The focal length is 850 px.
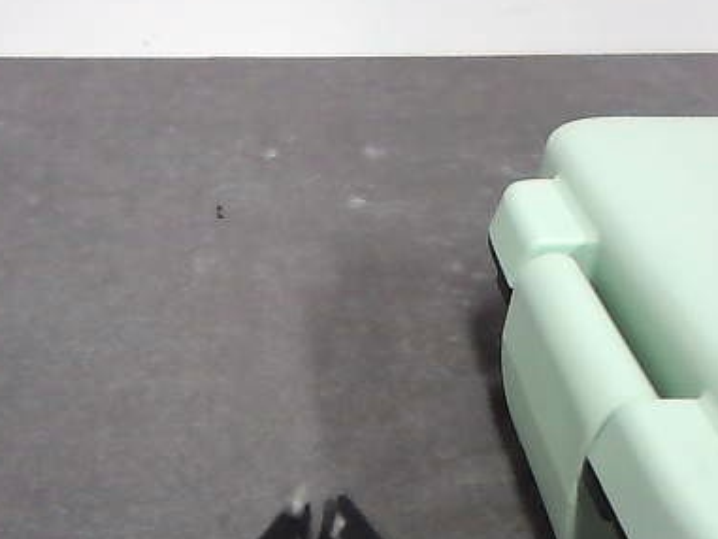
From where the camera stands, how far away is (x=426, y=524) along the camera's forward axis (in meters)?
0.268

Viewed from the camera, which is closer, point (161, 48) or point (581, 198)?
point (581, 198)

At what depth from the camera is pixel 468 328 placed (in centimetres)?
36.5

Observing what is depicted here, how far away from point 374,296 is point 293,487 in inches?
4.92

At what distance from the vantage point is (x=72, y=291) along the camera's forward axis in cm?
37.8

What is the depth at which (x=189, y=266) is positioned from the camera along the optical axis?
403 millimetres

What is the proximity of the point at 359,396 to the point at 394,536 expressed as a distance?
70 mm

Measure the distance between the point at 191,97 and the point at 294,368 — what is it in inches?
12.97

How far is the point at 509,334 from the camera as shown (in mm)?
290

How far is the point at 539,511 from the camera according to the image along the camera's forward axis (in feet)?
0.900

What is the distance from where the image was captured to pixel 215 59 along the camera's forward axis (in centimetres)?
68.7

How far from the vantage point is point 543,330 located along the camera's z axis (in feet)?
0.818

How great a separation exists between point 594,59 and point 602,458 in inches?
22.27

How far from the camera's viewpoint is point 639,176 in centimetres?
29.4

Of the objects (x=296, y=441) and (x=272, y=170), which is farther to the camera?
(x=272, y=170)

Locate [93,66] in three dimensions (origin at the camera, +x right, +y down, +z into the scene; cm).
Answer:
(-20.3, -15.5, 65.9)

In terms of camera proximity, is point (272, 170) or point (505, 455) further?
point (272, 170)

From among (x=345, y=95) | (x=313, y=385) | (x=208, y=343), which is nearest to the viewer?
(x=313, y=385)

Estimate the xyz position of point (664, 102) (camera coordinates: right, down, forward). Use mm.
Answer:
(214, -117, 623)

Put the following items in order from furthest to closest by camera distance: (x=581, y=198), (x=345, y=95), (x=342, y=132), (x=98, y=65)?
(x=98, y=65), (x=345, y=95), (x=342, y=132), (x=581, y=198)

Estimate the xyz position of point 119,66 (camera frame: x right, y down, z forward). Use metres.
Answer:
(-0.184, -0.155, 0.660)

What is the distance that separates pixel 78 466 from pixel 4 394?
0.174ft

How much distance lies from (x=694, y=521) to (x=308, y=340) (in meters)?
0.201
